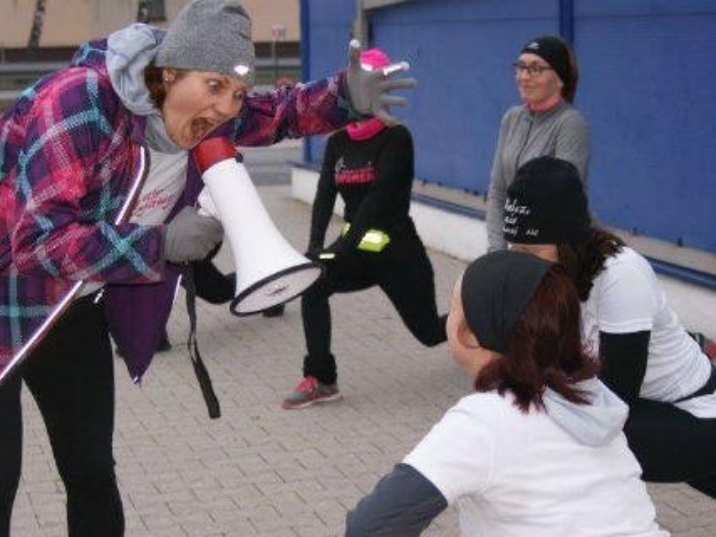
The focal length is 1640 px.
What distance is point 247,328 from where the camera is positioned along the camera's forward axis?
10165 millimetres

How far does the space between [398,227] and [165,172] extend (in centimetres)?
371

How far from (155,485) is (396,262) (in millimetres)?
1801

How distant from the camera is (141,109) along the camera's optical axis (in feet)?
12.4

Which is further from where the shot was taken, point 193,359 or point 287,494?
point 287,494

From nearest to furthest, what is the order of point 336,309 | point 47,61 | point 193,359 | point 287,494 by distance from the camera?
point 193,359
point 287,494
point 336,309
point 47,61

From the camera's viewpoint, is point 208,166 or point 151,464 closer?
point 208,166

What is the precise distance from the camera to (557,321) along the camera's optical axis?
9.54 feet

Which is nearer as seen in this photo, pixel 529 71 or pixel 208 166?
pixel 208 166

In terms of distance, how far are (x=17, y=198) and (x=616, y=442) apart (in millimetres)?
1505

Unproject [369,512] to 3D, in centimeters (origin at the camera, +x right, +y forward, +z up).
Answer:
(2, 282, -42)

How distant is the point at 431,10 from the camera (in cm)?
1345

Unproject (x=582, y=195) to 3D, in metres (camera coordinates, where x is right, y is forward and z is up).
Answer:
(0.59, 4.33, 0.19)

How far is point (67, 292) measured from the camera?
12.9 ft

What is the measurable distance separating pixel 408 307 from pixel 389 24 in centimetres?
706

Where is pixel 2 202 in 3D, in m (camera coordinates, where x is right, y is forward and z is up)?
(-0.85, 3.89, 0.16)

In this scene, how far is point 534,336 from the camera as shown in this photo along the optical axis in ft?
9.50

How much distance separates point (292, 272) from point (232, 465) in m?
3.34

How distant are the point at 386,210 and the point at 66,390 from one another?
348cm

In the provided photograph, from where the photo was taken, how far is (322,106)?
4408 mm

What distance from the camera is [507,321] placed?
2.88 meters

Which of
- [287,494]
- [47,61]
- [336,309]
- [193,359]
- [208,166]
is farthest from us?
[47,61]

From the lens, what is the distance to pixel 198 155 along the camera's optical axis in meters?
3.81
